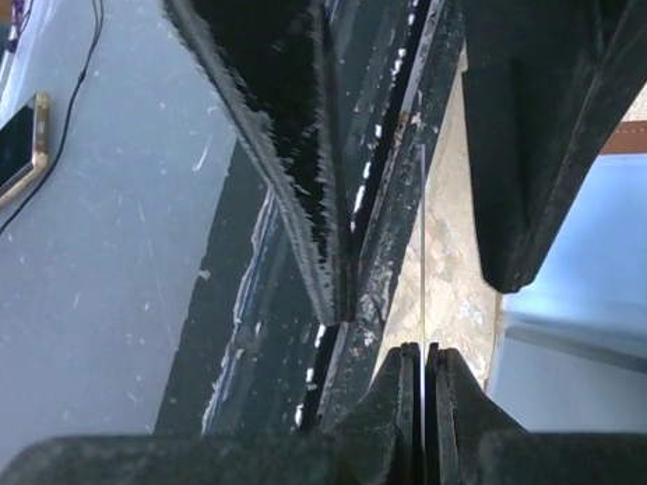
point (211, 9) distance from viewpoint: 0.07 m.
camera proximity point (428, 320) vs point (289, 361): Point (428, 320).
measured depth of point (404, 70): 0.30 m.
point (538, 91) camera depth: 0.10 m.
sensor-to-point (635, 119) distance: 0.21 m.
point (104, 345) camera distance: 0.46 m.
